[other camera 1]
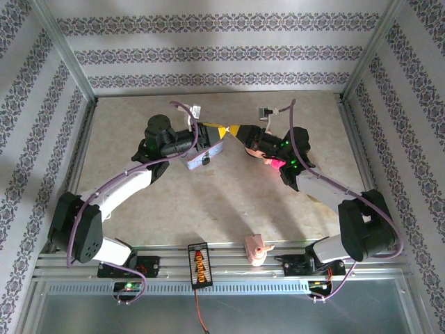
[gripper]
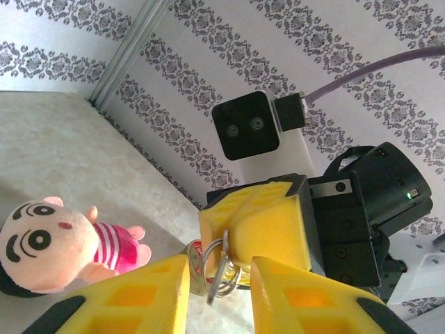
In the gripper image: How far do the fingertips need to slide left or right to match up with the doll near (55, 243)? Just about 177 millimeters to the left.
